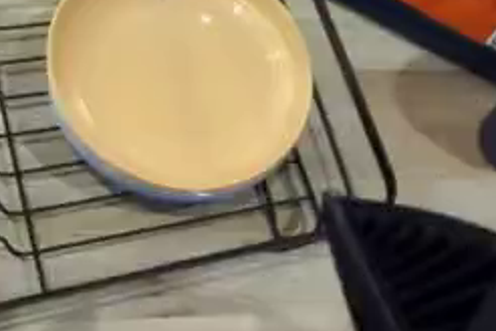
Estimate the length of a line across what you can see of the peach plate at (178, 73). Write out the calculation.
Physical span: about 17.6 cm
Edges: (48, 90), (308, 58)
Apparent span = sqrt((308 - 48)^2 + (90 - 58)^2) = 262 px
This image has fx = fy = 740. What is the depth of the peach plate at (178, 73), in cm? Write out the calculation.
Depth = focal length * physical span / apparent span = 740 * 17.6 / 262 = 49.7 cm
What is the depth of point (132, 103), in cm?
48.0
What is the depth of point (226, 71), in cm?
50.1
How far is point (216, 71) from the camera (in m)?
0.50
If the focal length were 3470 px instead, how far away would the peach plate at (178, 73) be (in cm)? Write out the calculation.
Depth = focal length * physical span / apparent span = 3470 * 17.6 / 262 = 233.1 cm
